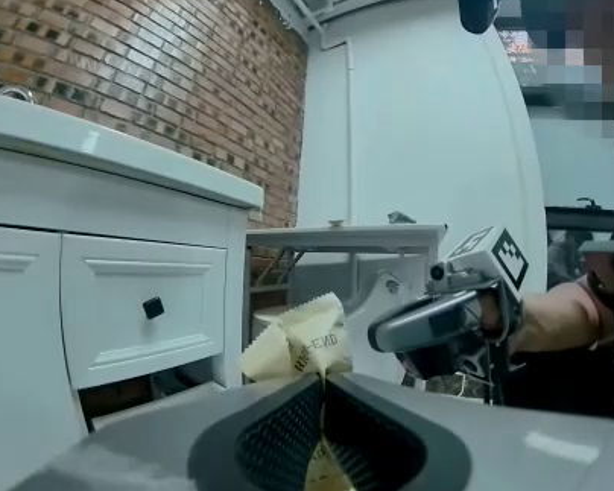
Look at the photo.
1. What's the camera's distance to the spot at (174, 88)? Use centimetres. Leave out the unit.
75.9
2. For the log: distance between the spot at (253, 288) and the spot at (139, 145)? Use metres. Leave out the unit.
0.826
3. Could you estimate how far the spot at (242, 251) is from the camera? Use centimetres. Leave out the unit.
50.2
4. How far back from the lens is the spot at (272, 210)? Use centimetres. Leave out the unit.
129.5
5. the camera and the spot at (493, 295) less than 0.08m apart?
no
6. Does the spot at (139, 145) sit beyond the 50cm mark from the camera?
no
